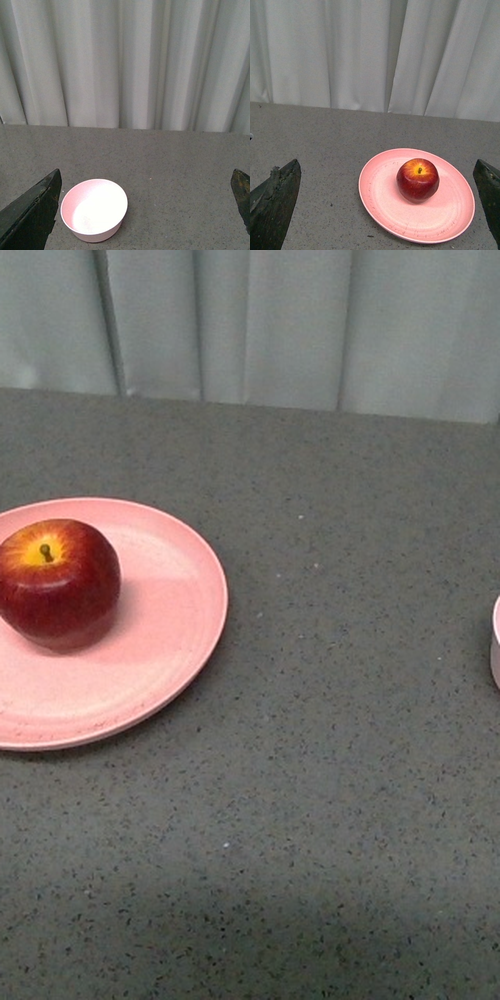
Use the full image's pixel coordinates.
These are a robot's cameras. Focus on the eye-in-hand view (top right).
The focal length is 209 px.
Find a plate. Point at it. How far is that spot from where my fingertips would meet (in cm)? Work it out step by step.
Where the fingertips would meet: pixel (386, 165), depth ~ 10.2 cm
Plate: pixel (381, 193), depth ~ 42.6 cm
Forward = object depth - fingertip depth = 42.6 - 10.2 = 32.4 cm
Right of the fingertips ~ 2.3 cm
Down from the fingertips ~ 11.6 cm
Straight-line distance = sqrt(forward**2 + right**2 + down**2) = sqrt(32.4**2 + 2.3**2 + 11.6**2) = 34.5 cm
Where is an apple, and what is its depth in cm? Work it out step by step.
Position in the image: (417, 179)
Edges: (400, 190), (436, 168)
Size in the image = sqrt((436 - 400)**2 + (190 - 168)**2) = 42 px
True size ~ 8.1 cm
Depth = focal length * true size / size in the image = 209 * 8.1 / 42 = 40.3 cm
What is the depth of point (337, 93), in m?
0.708
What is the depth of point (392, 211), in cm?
39.4
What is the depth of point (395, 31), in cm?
59.6
